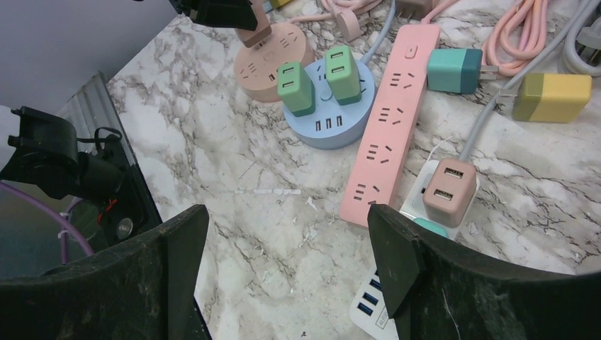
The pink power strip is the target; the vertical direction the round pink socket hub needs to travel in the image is down.
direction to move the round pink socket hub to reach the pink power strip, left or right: right
